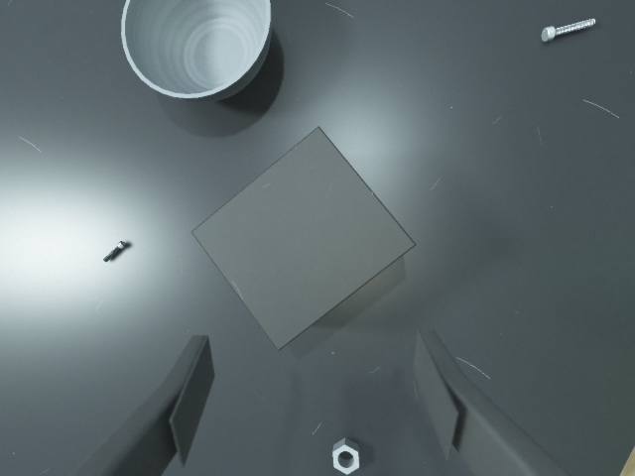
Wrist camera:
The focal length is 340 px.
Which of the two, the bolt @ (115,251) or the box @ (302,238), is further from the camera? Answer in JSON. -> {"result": "bolt"}
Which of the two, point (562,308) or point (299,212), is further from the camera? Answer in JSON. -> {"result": "point (562,308)"}
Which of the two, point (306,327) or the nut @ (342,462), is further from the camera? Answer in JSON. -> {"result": "nut @ (342,462)"}
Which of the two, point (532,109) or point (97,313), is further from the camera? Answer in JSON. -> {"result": "point (97,313)"}
